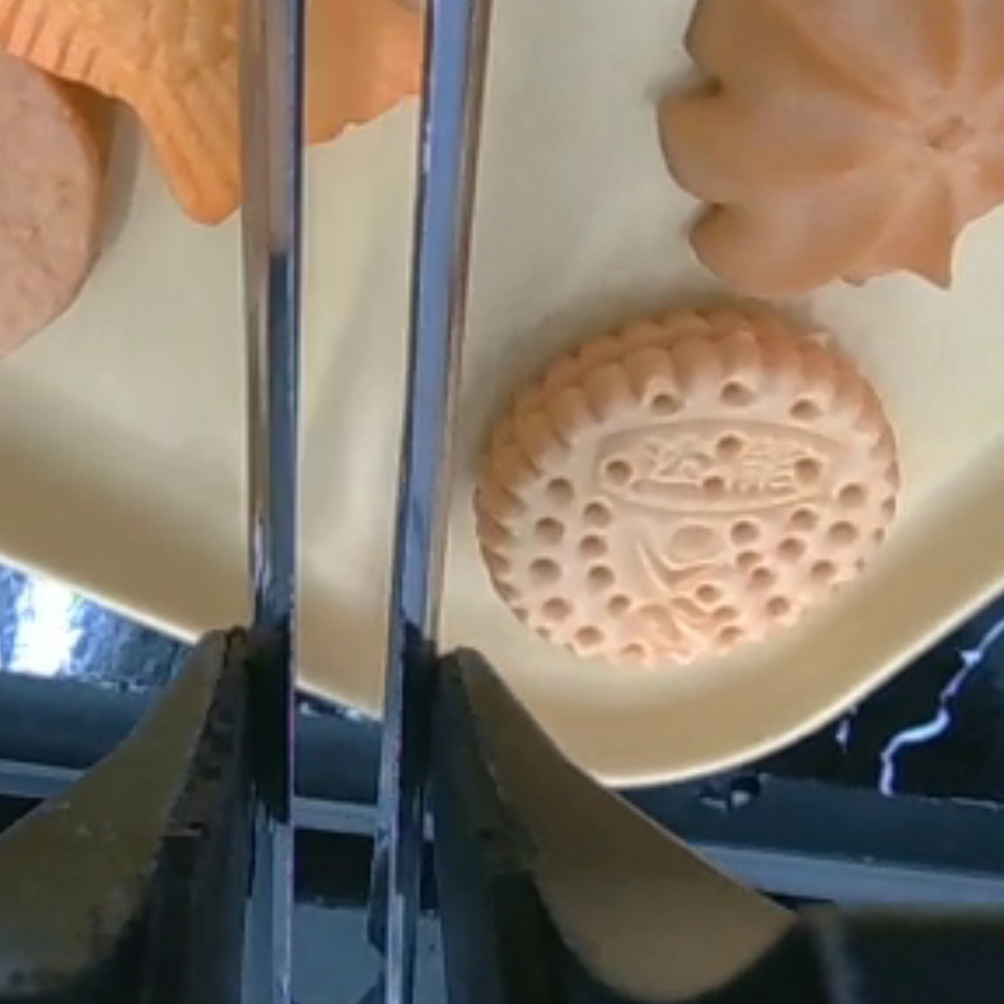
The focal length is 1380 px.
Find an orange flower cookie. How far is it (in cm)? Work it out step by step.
Location: (687, 484)
Opposite edges: (483, 557), (885, 414)
Size in the image = √((885 - 483)² + (557 - 414)²) = 427 px
Real size ≈ 4.8 cm
Distance from the camera = focal length × real size / size in the image = 1380 × 4.8 / 427 = 15.5 cm
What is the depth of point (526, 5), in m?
0.13
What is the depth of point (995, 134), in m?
0.13
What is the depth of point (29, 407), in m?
0.15
